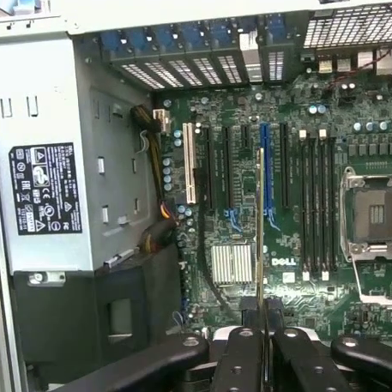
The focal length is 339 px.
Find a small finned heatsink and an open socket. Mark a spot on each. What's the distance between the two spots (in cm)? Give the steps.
Small finned heatsink: at (231, 263), depth ≈ 37.5 cm
Open socket: at (379, 210), depth ≈ 35.7 cm
Offset in the image plane ≈ 16.7 cm
Depth offset = 37.5 − 35.7 = 1.8 cm
Straight-line distance = √(offset in the image plane² + depth offset²) = √(16.7² + 1.8²) = 16.8 cm
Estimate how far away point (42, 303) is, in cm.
24.8
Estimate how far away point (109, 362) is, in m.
0.254
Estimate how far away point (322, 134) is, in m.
0.338
